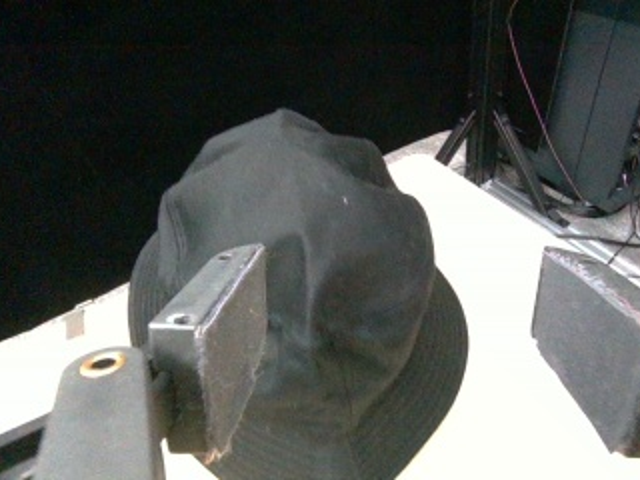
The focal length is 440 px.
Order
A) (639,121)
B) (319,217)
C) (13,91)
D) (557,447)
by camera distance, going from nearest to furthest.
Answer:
(319,217), (557,447), (13,91), (639,121)

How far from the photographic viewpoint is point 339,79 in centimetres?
123.2

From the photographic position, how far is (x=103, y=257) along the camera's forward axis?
120.6 centimetres

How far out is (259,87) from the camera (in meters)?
1.14

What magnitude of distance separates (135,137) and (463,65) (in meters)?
1.02

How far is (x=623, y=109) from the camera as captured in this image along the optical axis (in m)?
1.11

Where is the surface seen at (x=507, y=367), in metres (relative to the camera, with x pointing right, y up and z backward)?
(0.171, -0.116, -0.382)

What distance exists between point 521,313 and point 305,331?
29.5 centimetres

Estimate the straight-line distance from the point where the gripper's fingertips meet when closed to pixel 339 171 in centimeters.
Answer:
12.2

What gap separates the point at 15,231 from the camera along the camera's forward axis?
106.2 centimetres

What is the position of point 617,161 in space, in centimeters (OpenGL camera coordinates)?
(86.7, 23.1, -119.3)

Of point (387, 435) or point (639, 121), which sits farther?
point (639, 121)

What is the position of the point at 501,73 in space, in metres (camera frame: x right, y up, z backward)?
(0.571, 0.527, -1.322)

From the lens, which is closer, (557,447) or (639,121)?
(557,447)

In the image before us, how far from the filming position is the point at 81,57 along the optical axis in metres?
0.93

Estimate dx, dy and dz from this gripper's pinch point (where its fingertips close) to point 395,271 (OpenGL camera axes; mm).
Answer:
(20, -10, -111)

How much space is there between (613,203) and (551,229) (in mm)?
200

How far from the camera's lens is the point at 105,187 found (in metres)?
1.10

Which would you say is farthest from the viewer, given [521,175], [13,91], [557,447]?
[521,175]

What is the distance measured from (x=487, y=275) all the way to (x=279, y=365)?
31.5 cm

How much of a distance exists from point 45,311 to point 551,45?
157.1 cm

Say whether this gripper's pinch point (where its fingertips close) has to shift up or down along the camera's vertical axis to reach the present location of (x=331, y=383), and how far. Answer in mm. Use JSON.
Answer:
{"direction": "down", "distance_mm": 66}

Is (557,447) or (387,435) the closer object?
(387,435)

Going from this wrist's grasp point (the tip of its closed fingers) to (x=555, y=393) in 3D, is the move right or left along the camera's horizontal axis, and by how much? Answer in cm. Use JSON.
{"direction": "right", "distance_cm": 18.3}

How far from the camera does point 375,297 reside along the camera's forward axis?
0.724 ft

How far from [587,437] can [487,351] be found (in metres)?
0.10

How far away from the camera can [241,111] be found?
115.2cm
